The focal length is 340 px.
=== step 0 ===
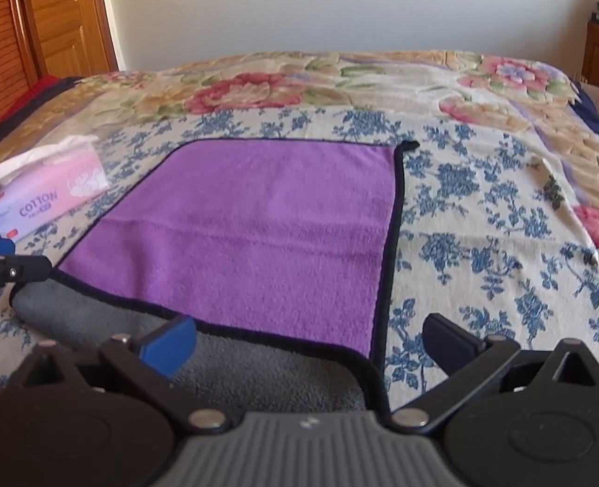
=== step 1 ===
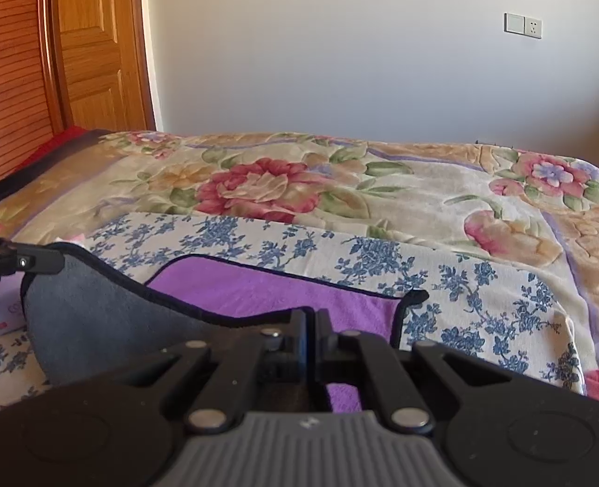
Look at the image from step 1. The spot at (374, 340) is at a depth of 0.092 m.
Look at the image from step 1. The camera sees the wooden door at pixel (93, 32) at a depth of 1.275 m.
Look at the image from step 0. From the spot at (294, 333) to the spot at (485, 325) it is 0.123 m.
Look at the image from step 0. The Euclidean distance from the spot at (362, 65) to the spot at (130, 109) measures 0.552 m.
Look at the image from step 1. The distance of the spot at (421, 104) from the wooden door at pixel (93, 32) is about 1.653 m.
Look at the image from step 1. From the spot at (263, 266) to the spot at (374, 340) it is 0.330 m.
